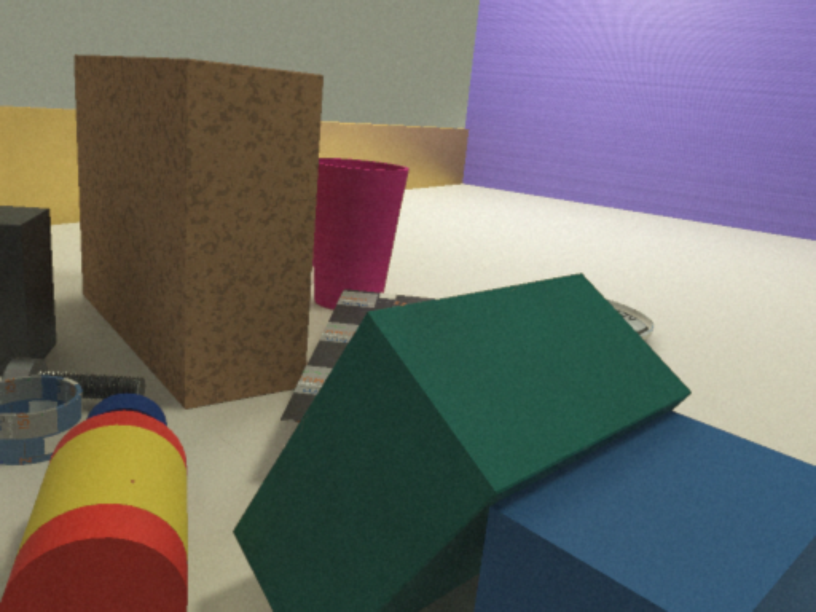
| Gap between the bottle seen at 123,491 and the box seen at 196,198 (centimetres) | 6 cm |
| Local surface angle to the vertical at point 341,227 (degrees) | 6° |
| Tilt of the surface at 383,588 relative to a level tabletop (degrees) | 89° |
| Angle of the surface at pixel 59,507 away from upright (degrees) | 61° |
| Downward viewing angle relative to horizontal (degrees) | 16° |
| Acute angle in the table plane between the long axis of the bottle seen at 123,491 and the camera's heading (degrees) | 19° |
